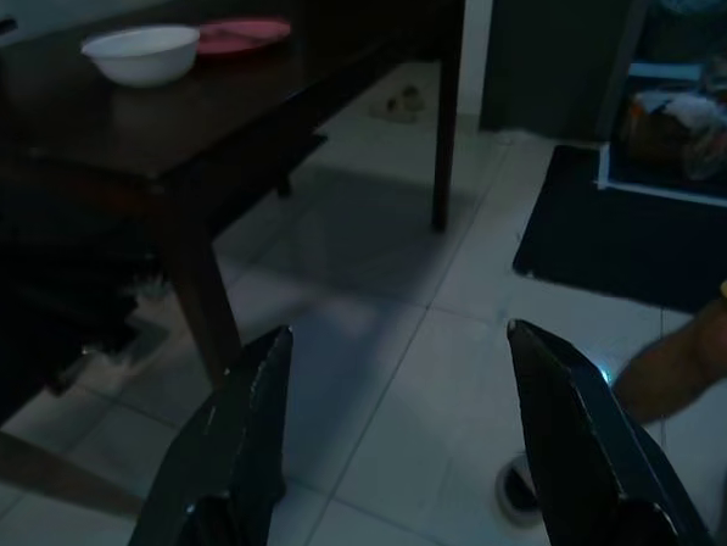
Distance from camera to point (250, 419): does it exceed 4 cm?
Yes
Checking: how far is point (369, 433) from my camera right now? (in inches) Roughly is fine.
Somewhere near 39 in.
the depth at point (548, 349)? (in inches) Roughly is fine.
Roughly 4 in.
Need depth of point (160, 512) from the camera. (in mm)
About 64 mm from the camera.
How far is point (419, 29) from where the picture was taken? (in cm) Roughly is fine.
I'd say 87 cm.
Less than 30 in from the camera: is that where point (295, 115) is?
Yes
